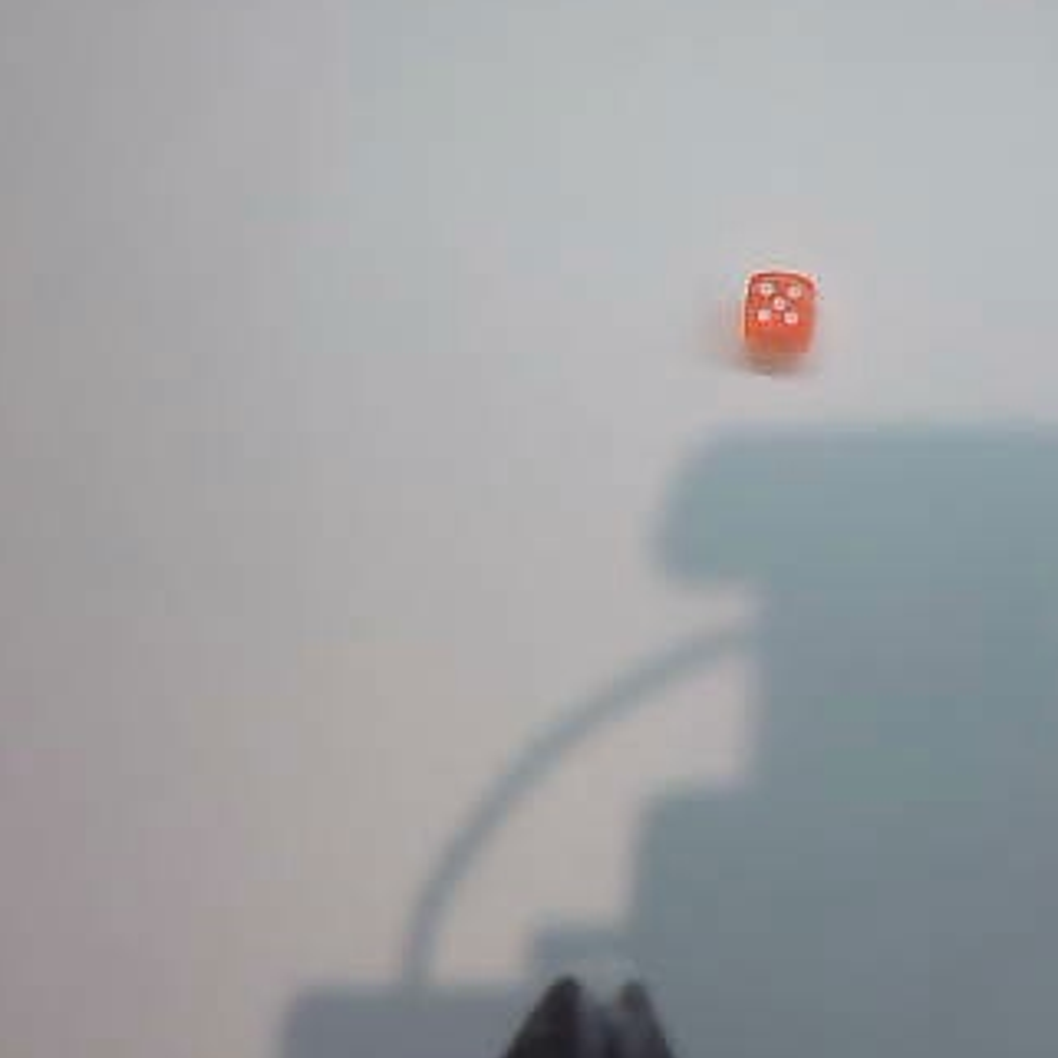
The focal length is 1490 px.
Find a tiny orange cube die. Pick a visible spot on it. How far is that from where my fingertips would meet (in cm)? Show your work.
Where the fingertips would meet: pixel (597, 984), depth ≈ 9.6 cm
Tiny orange cube die: pixel (779, 298), depth ≈ 26.6 cm
Forward = object depth - fingertip depth = 26.6 - 9.6 = 17.0 cm
Right of the fingertips ≈ 1.6 cm
Down from the fingertips ≈ -5.5 cm
Total distance = √(forward² + right² + down²) = √(17.0² + 1.6² + (-5.5)²) = 17.9 cm
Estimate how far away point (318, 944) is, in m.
0.253
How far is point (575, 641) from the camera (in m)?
0.264
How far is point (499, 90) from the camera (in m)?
0.289
